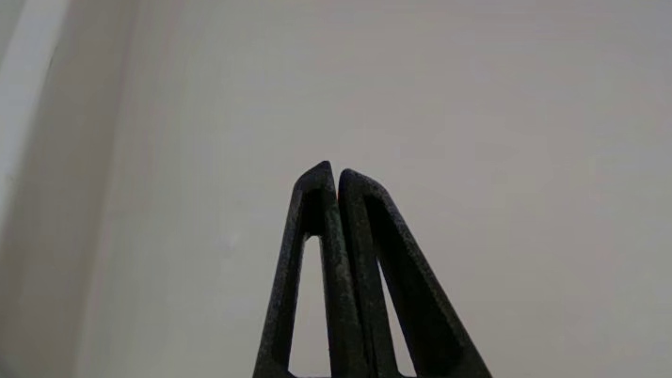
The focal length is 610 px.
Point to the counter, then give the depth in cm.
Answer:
(493, 62), 30.2 cm

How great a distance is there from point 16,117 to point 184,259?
0.084 m

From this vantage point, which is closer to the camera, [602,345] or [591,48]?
[602,345]

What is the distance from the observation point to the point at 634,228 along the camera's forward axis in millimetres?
243

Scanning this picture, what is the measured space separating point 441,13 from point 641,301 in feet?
0.576

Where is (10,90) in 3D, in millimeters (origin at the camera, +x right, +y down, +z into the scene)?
(-96, -29, 173)

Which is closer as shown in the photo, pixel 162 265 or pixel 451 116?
pixel 162 265

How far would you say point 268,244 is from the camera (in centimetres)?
23.3

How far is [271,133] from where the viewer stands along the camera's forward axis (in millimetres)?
269

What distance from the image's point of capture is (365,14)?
12.68 inches

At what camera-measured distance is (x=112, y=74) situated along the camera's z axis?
257mm

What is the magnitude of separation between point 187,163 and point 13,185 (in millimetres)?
106

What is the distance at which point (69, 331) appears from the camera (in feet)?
0.644

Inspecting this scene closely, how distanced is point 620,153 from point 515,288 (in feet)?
0.286

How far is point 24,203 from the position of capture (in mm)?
161

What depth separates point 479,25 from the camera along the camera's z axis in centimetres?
31.8

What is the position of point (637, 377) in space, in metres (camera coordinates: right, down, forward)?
(0.100, 0.063, 0.205)
